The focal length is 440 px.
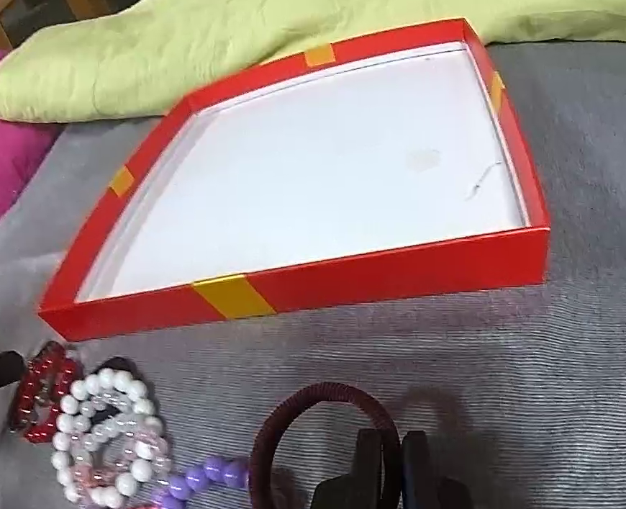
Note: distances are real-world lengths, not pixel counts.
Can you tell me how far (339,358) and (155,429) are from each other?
0.083m

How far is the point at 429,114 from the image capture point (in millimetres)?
265

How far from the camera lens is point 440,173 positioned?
0.219 m

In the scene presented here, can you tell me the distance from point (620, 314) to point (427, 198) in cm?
10.6

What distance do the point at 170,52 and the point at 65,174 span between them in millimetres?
202

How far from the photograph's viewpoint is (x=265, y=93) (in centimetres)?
39.1

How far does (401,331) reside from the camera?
163 mm

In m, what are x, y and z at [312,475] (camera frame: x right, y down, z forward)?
(-0.002, 0.073, 0.135)

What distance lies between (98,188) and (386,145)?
30.1 centimetres

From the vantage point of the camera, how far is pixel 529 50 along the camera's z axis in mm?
319

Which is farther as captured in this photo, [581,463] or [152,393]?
[152,393]

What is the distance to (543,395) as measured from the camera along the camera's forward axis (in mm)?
125

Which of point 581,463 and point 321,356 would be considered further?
point 321,356

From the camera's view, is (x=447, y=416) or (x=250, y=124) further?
(x=250, y=124)

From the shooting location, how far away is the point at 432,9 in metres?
0.344

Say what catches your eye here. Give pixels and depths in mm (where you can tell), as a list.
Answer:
- red bead bracelet (43,394)
- white floor (331,176): 247 mm
- purple bead bracelet (195,484)
- dark maroon ring (320,393)

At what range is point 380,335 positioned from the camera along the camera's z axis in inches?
6.49

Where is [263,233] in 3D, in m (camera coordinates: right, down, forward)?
(-0.026, -0.011, 0.231)
